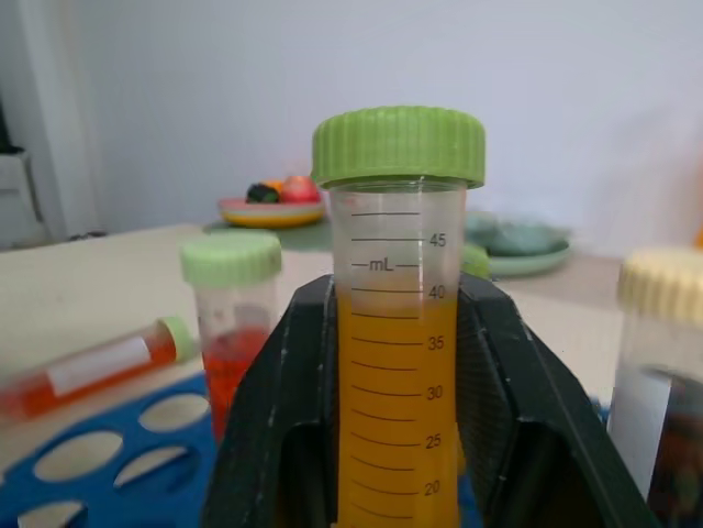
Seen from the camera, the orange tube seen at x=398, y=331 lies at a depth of 3 in.
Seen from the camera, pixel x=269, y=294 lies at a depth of 6 in.
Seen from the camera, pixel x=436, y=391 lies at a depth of 3 in.
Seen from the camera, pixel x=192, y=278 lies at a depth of 6 in.
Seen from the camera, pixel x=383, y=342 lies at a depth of 3 in.
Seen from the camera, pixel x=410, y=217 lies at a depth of 3 in.
